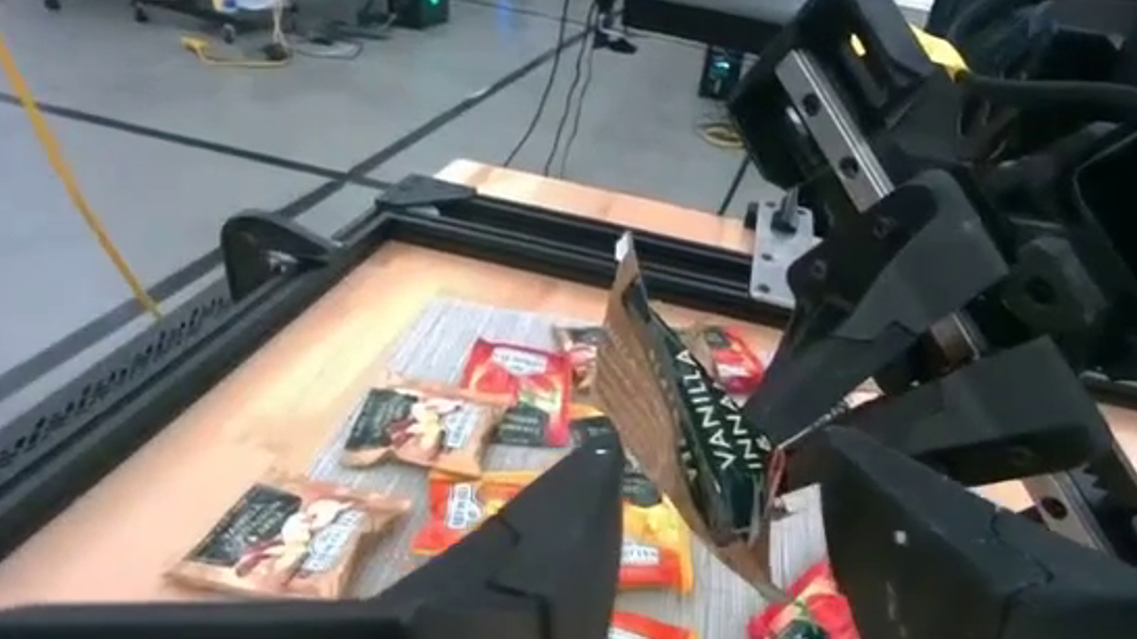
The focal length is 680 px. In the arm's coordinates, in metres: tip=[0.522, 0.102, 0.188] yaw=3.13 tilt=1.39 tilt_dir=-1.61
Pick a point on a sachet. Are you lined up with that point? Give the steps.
Sachet: pixel (679, 417)
Spot straight below the gripper: below the picture
Error right in the picture ≈ -0.002 m
Error up in the picture ≈ 0.027 m
Picture right, in the arm's axes = (cos(yaw), sin(yaw)) = (cos(3.13), sin(3.13)) = (-1.000, 0.012)
Picture up, in the arm's axes = (-sin(yaw), cos(yaw)) = (-0.012, -1.000)
Move = error right × picture right + error up × picture up = -0.002 × (-1.000, 0.012) + 0.027 × (-0.012, -1.000) = (0.002, -0.027) m
New position = tip + move = (0.522, 0.102) + (0.002, -0.027) = (0.524, 0.075) m
Length of the move = √(0.002² + (-0.027)²) = 0.027 m
Lined up (within 0.02 m)? 0.027 ≥ 0.02, so no
